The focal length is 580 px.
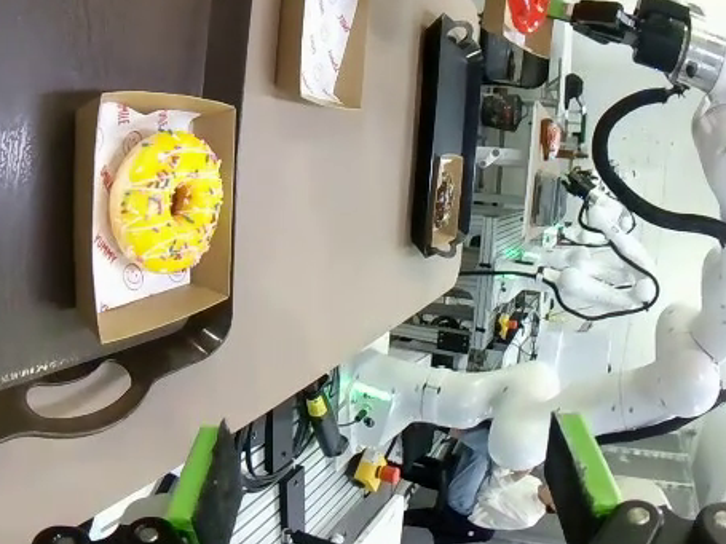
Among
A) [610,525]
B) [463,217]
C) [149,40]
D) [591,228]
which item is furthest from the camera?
[591,228]

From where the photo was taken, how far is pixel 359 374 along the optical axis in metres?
1.126

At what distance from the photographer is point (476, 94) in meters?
1.085

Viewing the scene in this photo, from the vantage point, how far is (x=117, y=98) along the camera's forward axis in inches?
11.80

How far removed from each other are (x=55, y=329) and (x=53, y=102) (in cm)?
13.5

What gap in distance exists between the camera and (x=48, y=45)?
11.00 inches

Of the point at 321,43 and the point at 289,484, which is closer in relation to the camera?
the point at 321,43

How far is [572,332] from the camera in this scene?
11.998 ft

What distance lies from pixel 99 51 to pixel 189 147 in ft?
0.286

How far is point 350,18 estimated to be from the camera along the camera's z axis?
0.582 m

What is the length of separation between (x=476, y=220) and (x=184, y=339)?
2.296m

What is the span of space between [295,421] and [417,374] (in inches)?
11.09

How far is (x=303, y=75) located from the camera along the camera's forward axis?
53.5 centimetres

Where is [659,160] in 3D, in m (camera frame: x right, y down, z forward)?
(2.374, -0.878, 4.146)

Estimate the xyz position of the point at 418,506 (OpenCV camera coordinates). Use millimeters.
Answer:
(369, 1597, 3701)

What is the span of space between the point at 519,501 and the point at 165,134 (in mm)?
3445

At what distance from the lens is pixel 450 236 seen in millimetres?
1012

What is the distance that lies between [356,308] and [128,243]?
43.6 cm

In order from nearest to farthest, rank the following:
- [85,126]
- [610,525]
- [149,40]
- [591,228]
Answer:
1. [610,525]
2. [85,126]
3. [149,40]
4. [591,228]

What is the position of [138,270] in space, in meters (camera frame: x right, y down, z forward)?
(-0.148, 0.000, 0.362)

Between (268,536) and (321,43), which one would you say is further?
(268,536)

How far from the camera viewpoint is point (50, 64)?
284 mm

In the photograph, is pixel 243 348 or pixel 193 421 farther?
pixel 243 348
